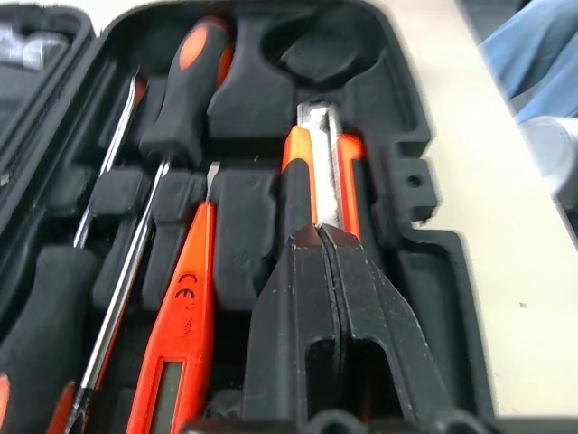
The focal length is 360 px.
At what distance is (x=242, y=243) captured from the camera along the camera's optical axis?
11.1 cm

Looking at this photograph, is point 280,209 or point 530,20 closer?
point 280,209

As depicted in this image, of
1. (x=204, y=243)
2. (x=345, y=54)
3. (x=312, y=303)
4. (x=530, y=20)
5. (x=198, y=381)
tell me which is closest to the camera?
(x=312, y=303)

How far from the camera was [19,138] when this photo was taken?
0.13 metres

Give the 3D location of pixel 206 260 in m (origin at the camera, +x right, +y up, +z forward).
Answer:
(-0.026, -0.013, 0.110)

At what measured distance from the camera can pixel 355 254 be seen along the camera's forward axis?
81 millimetres

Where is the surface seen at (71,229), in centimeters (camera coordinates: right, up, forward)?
(-7.8, -0.3, 12.7)

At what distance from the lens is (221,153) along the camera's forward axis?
147 millimetres

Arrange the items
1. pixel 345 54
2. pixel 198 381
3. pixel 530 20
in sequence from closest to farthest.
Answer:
pixel 198 381, pixel 345 54, pixel 530 20

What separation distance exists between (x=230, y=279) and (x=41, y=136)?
0.10m

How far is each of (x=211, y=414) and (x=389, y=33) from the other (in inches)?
6.32

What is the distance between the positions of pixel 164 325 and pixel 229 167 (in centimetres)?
6.7

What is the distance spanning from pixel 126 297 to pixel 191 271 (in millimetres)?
22

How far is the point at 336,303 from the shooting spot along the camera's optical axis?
62 mm

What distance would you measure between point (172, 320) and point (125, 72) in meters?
0.13

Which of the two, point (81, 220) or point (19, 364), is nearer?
point (19, 364)

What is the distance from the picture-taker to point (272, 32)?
176 millimetres

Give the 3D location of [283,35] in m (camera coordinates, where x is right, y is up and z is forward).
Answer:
(-0.003, 0.093, 0.179)

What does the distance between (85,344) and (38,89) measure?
112mm

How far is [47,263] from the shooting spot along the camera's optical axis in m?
0.11

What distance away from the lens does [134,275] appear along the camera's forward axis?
0.11 meters

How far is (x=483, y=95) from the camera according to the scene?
17.6cm

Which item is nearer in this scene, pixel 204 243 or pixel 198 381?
pixel 198 381
